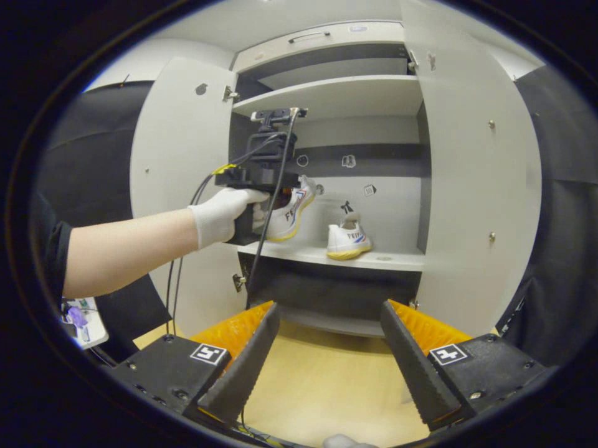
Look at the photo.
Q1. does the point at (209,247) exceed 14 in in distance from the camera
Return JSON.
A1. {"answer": true}

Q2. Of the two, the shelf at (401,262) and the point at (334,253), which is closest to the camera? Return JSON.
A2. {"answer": "shelf at (401,262)"}

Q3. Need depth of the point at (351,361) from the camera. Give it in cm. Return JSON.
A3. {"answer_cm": 40.2}

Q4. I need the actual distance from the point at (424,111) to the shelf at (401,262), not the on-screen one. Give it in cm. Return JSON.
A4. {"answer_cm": 43.1}

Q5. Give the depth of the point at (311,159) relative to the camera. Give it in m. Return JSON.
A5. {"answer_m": 0.650}

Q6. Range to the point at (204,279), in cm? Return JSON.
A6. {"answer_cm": 41.9}

